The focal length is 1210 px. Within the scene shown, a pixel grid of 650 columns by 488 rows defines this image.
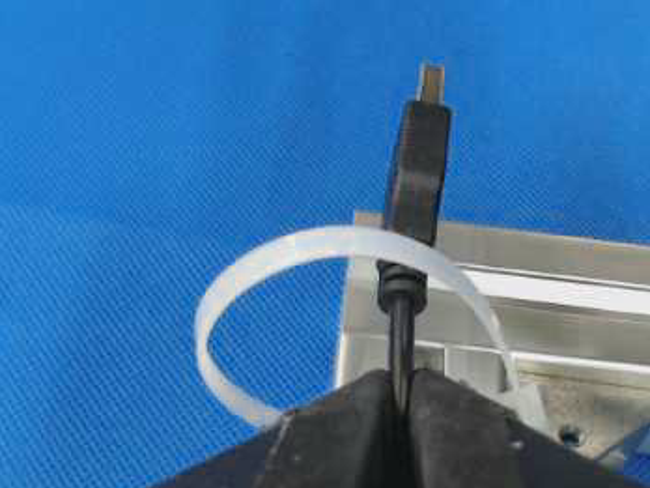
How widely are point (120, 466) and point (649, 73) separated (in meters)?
0.166

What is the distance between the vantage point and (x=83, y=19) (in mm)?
301

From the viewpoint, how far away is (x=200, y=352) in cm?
16.3

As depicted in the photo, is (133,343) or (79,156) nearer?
(133,343)

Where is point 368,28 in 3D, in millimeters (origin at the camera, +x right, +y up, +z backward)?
(11, 53, -306)

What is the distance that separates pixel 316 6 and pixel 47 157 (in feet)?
0.266

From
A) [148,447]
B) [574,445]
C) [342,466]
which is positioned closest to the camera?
[342,466]

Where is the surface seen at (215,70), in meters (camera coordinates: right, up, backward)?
(-0.026, 0.041, -0.293)

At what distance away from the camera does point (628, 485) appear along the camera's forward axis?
0.104 metres

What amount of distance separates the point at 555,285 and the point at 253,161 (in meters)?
0.085

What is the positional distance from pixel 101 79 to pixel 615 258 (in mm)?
130

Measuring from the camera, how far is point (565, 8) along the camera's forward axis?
1.041 ft

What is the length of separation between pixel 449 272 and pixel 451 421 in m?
0.035

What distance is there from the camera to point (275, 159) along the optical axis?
0.905ft

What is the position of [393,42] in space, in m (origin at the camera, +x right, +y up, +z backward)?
(0.017, 0.050, -0.304)

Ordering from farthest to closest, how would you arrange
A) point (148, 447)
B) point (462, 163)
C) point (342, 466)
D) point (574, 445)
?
point (462, 163)
point (148, 447)
point (574, 445)
point (342, 466)

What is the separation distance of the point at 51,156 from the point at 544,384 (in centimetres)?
12.4

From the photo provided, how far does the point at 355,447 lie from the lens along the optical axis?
0.388ft

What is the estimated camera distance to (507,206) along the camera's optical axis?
0.271m

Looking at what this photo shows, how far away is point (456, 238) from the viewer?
0.224 m

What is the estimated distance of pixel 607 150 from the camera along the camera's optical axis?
28.5cm

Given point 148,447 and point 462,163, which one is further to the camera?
point 462,163

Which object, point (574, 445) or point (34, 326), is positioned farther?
point (34, 326)
